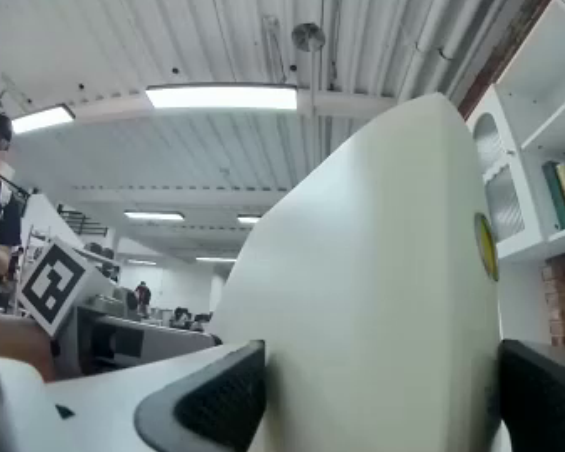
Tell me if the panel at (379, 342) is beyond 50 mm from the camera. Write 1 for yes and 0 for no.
1
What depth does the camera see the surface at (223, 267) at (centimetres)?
532.5 cm
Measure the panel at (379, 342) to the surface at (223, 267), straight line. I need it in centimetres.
544.2 cm
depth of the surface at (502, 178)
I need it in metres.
0.652 m
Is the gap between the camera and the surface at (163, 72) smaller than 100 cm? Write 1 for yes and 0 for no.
0
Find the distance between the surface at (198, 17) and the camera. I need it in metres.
1.662 m
